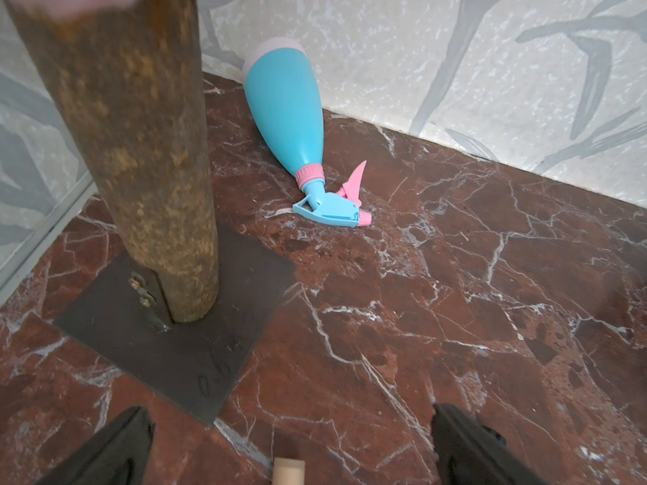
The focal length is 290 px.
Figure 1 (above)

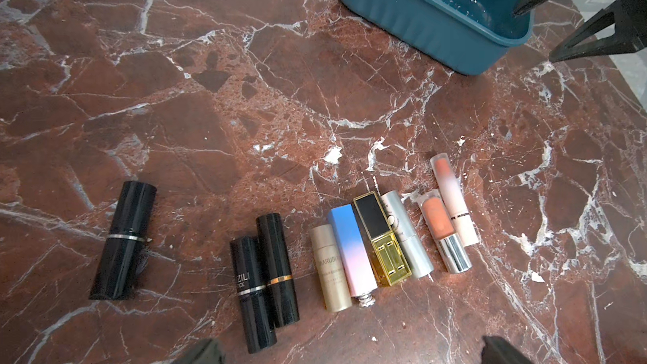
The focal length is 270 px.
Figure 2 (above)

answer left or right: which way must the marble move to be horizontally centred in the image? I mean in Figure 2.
right
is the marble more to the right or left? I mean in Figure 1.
right
